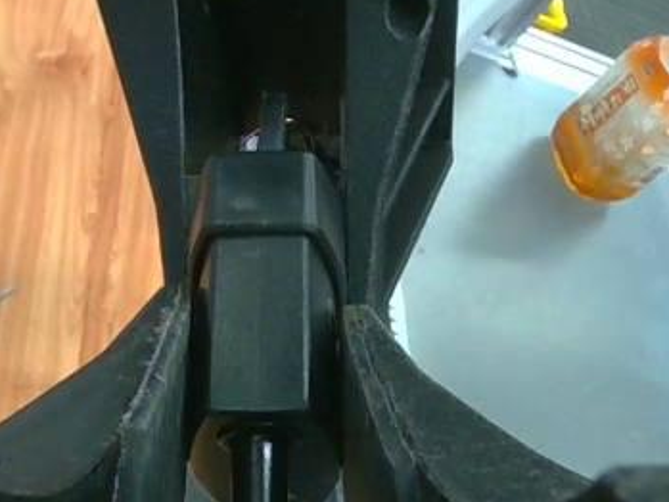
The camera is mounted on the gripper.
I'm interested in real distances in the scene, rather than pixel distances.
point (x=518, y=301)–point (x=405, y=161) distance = 54.5 cm
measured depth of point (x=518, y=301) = 70.3 cm
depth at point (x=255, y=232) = 12.6 cm
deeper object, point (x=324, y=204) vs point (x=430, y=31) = Point (x=430, y=31)
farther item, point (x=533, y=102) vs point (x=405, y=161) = Point (x=533, y=102)
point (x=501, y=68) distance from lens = 89.1 cm
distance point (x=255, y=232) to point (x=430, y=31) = 6.7 cm
